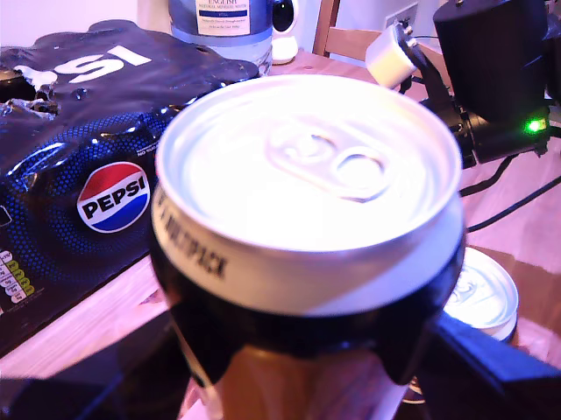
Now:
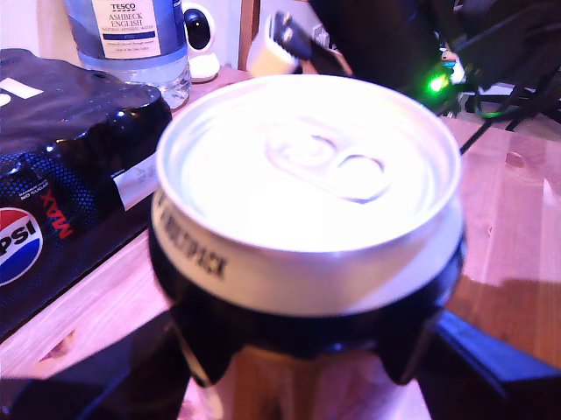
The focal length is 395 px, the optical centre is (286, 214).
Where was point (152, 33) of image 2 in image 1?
[245, 12]
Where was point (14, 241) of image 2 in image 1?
[127, 193]
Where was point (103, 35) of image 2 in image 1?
[200, 11]
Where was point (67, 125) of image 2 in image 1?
[176, 92]
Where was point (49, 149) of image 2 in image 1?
[163, 111]
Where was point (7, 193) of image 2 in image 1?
[127, 149]
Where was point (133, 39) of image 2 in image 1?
[227, 17]
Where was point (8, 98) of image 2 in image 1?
[121, 64]
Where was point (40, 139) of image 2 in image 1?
[155, 103]
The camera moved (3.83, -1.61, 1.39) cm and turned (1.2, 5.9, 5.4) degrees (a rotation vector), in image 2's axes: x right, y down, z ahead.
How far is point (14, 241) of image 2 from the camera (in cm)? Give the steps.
In image 1: (127, 193)
Lens distortion: small
With the camera's turn undone = (127, 193) rotated by (-1.2, -5.9, -5.4) degrees = (77, 218)
Disparity in x = 77 - 14 = 63 px
Pixels from centre = 77 - 286 = -209 px
Depth = (focal length * move right - pixels from centre * move ahead) / disparity = (395 * 3.83 - (-209) * 1.39) / 63 = (1512.85 - (-290.51)) / 63 = 1803.36 / 63 = 28.6 cm
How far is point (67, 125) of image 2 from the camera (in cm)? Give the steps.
In image 1: (176, 92)
Lens distortion: small
With the camera's turn undone = (176, 92) rotated by (-1.2, -5.9, -5.4) degrees = (120, 110)
Disparity in x = 120 - 67 = 53 px
Pixels from centre = 120 - 286 = -166 px
Depth = (focal length * move right - pixels from centre * move ahead) / disparity = (395 * 3.83 - (-166) * 1.39) / 53 = (1512.85 - (-230.74)) / 53 = 1743.59 / 53 = 32.9 cm
